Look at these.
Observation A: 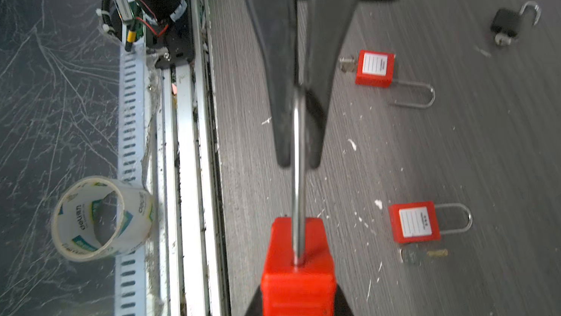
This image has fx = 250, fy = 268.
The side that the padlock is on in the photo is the right.
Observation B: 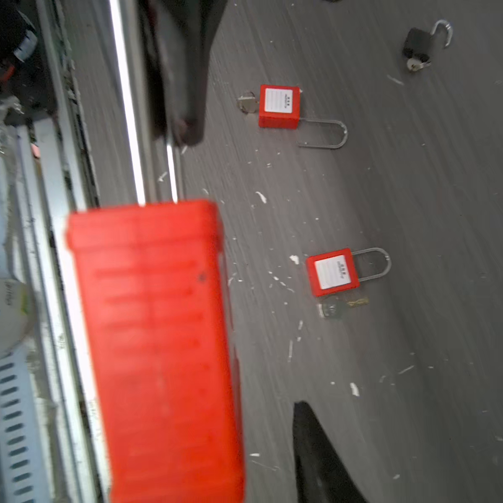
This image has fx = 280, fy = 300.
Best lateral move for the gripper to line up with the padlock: right.
